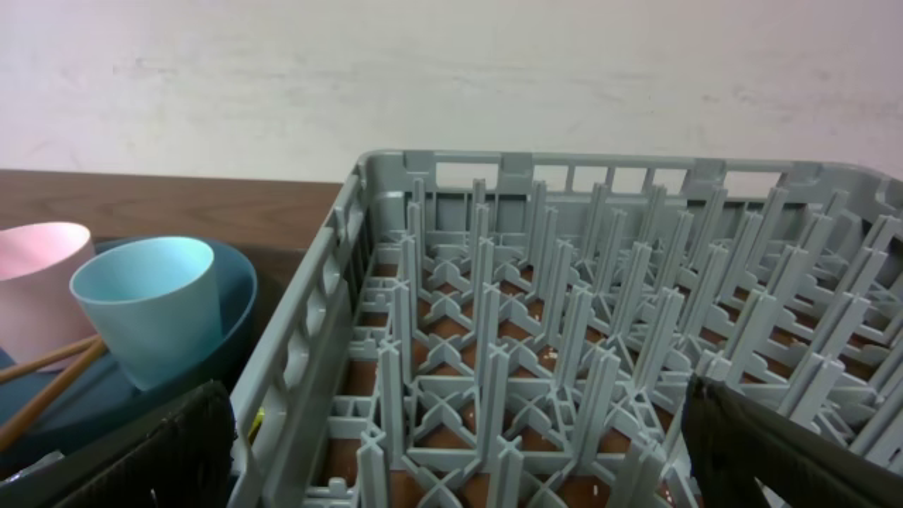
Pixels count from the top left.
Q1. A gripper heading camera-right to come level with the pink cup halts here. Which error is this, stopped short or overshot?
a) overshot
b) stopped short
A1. a

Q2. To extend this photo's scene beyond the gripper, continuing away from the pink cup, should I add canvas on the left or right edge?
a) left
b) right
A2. b

